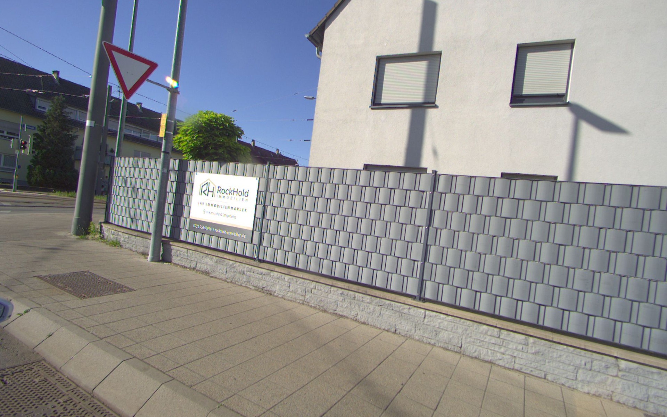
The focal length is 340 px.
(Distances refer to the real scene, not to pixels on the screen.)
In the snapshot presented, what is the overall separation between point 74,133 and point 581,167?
42901mm

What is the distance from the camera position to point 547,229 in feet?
11.3

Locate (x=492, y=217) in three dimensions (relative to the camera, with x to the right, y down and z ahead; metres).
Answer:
(1.69, 0.00, 3.68)

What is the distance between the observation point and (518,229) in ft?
11.6

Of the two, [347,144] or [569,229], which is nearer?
[569,229]

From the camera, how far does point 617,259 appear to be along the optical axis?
10.4 feet

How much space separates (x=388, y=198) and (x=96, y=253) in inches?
214

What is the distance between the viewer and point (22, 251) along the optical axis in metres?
5.79

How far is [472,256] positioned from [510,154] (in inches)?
211

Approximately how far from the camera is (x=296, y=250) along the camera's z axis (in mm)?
4923

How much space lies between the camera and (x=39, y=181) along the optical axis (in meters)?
29.4

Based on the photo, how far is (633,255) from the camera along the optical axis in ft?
10.1

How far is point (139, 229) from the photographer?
6.78 m

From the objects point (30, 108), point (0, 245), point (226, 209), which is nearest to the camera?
point (226, 209)

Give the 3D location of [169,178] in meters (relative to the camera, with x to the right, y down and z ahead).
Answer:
(-3.09, -0.70, 6.40)

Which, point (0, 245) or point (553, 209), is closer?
point (553, 209)

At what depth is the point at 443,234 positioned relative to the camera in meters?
3.94

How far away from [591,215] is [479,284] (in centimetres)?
122

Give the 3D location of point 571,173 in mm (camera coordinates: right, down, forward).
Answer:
(5183, -933, 7511)

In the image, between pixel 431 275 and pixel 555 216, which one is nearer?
pixel 555 216

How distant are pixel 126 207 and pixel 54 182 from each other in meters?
30.7

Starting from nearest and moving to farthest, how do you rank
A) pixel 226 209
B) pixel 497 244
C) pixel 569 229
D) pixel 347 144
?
pixel 569 229 → pixel 497 244 → pixel 226 209 → pixel 347 144

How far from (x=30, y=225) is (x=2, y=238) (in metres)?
2.35
